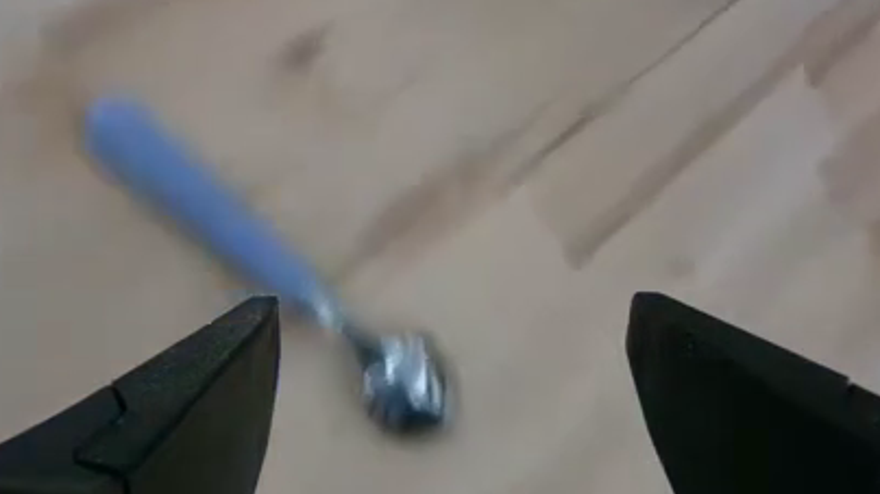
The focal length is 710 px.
Q: Is the spoon located at x=260, y=257 less than 0.3 m from the gripper's fingertips? Format: JSON
A: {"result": true}
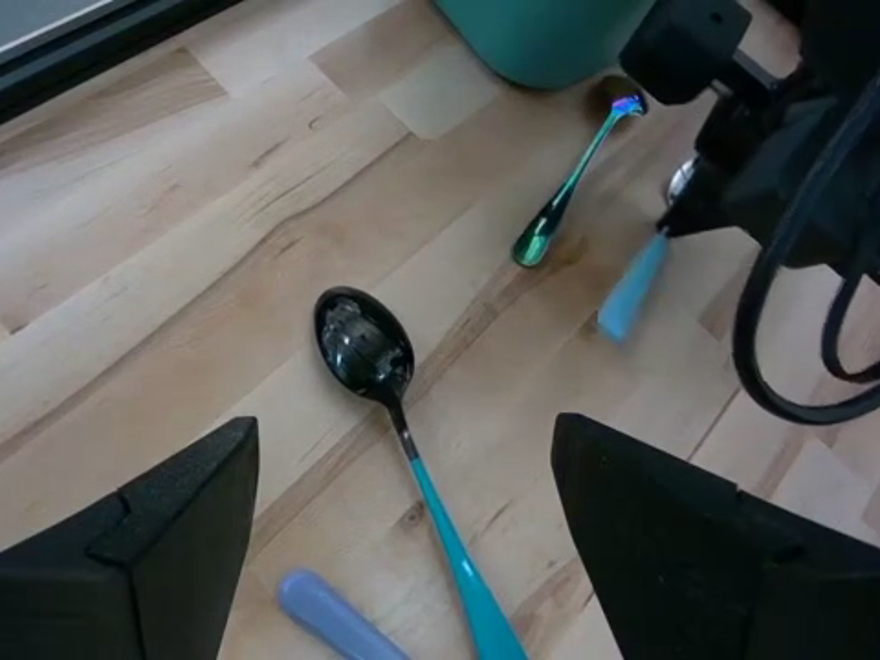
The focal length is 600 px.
Q: Is the teal handle located at x=455, y=549 less than 0.37 m from the gripper's fingertips? Format: JSON
A: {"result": true}
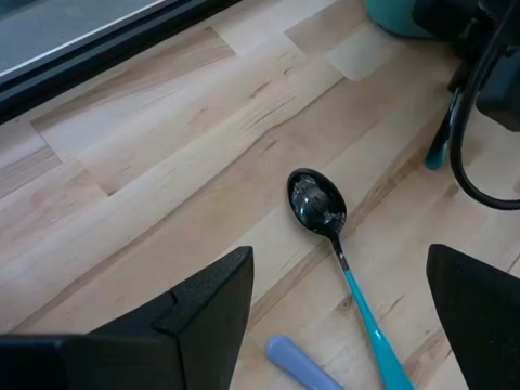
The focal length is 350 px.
Q: Is the teal handle located at x=367, y=315 less than 0.3 m from the gripper's fingertips? Format: JSON
A: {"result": true}
